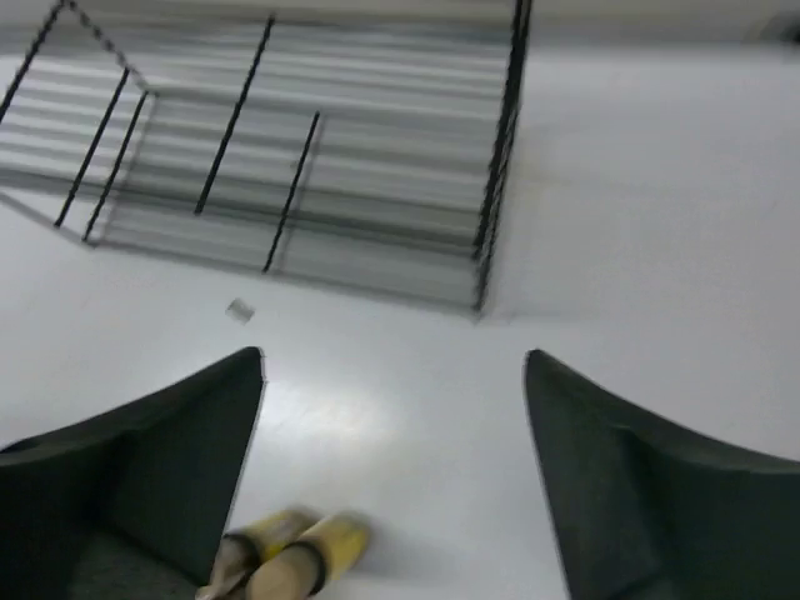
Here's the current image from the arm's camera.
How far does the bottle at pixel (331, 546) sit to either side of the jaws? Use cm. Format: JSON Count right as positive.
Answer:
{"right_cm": -4.7}
